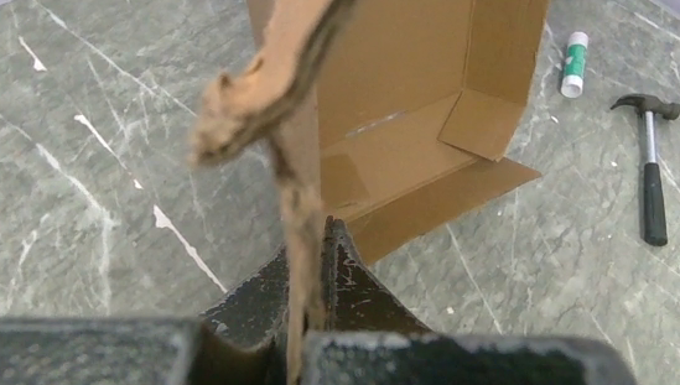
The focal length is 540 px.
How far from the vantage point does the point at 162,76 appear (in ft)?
1.572

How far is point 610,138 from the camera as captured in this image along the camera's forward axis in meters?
0.506

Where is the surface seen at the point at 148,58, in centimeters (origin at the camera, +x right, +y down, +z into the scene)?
(-17.6, -12.3, 48.7)

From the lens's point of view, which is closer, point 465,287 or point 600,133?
point 465,287

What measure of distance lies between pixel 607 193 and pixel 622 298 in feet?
0.322

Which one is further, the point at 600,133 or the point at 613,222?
the point at 600,133

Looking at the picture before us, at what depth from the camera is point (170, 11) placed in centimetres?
52.0

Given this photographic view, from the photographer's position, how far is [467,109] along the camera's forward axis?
1.475 ft

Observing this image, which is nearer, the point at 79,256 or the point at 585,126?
the point at 79,256

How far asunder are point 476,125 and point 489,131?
1.2 cm

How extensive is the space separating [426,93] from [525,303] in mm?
186

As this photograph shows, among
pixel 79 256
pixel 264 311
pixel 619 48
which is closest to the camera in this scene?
pixel 264 311

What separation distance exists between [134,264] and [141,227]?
3.0 cm

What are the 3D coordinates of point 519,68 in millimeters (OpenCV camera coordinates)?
(144, -100, 422)

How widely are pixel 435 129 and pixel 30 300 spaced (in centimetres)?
32.7

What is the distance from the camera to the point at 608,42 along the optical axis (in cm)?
57.8

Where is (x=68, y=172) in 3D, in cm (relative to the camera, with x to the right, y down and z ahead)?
(-21.3, -1.6, 42.0)

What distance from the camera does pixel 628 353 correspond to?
1.315 feet

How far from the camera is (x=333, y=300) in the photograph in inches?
3.48

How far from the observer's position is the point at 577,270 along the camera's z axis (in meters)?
0.430

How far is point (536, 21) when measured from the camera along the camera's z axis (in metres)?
0.389

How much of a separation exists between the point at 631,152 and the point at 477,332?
0.249 metres

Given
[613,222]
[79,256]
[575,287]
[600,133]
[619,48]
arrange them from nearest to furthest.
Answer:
[79,256] < [575,287] < [613,222] < [600,133] < [619,48]
